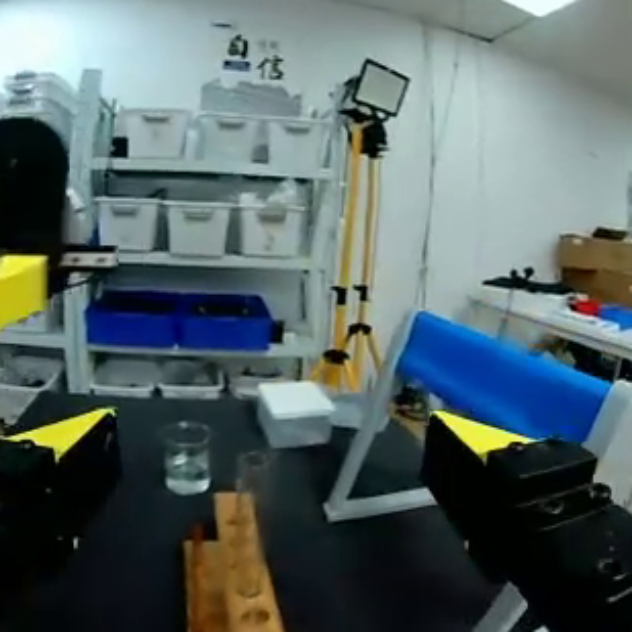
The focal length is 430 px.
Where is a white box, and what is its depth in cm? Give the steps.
Pixel: (199, 226)
Endpoints: (168, 226), (228, 230)
Apparent size = √((228 − 168)² + (230 − 226)²) = 60 px
Real size ≈ 25.5 cm
Depth = focal length × real size / apparent size = 430 × 25.5 / 60 = 182.8 cm
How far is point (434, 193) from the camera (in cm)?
266.9
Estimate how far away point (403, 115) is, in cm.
258.7
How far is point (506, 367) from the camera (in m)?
0.290
